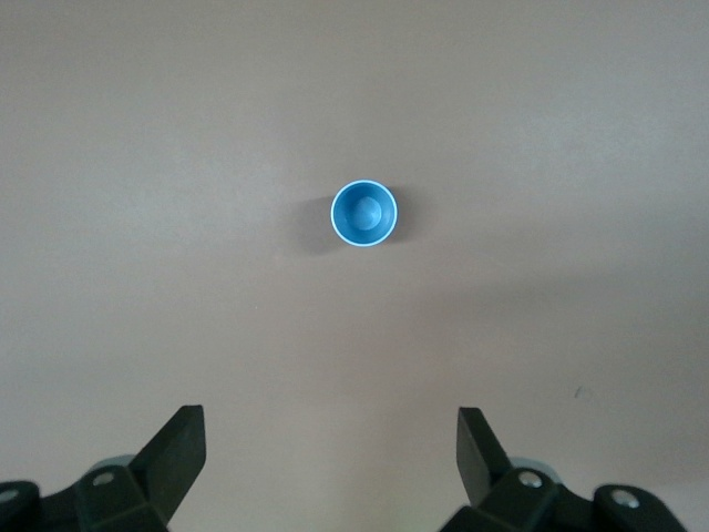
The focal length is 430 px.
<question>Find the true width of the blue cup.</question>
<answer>8.6 cm, roughly.</answer>
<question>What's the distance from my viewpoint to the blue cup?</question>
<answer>I'd estimate 59.4 cm.</answer>
